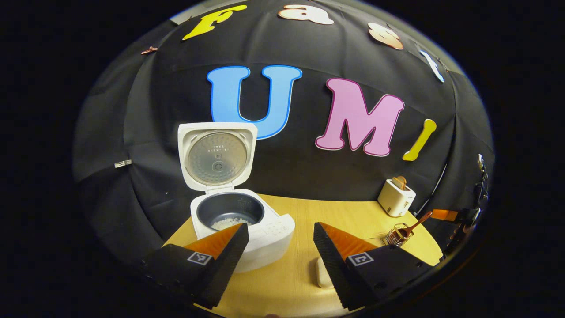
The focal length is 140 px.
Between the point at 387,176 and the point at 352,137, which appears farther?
the point at 387,176

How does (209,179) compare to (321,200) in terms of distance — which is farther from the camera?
(321,200)

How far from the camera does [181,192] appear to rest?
0.617 metres

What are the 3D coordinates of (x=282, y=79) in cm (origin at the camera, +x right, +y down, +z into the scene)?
(0.0, -30.9, 38.9)

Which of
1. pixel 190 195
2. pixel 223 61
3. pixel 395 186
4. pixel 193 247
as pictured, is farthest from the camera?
pixel 190 195

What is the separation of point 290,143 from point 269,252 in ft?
1.322

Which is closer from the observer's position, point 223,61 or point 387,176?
point 223,61

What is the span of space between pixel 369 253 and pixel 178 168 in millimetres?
775

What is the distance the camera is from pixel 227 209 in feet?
1.530

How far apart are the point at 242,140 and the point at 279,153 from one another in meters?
0.160

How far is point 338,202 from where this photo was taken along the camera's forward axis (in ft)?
2.288

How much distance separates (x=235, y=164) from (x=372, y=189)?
68.7 cm

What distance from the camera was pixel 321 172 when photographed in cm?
57.9

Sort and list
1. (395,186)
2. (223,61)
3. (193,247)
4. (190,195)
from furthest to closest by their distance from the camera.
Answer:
(190,195)
(395,186)
(223,61)
(193,247)

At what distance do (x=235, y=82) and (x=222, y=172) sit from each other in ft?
1.168

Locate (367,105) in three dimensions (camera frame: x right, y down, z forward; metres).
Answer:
(0.307, -0.234, 0.406)

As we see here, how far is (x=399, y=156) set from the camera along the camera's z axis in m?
0.511

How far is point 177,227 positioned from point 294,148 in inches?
33.30

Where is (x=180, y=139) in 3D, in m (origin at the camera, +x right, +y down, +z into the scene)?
(-0.267, -0.067, 0.297)

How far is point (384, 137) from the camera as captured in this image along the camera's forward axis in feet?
1.531

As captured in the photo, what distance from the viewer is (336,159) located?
1.774 ft

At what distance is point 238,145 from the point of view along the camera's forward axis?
0.429 metres

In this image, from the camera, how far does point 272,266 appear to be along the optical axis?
1.020 ft
